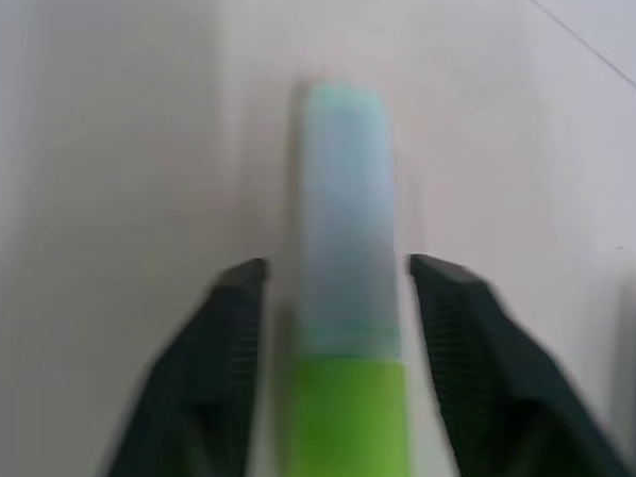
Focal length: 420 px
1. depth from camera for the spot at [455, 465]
roughly 7.4 cm
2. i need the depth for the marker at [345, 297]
roughly 9.8 cm
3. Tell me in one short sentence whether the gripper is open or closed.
The gripper is open.
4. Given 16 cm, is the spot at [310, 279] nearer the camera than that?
yes
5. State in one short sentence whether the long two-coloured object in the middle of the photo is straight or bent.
It is straight.
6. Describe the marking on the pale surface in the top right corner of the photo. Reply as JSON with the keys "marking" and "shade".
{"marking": "thin diagonal line", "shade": "dark"}
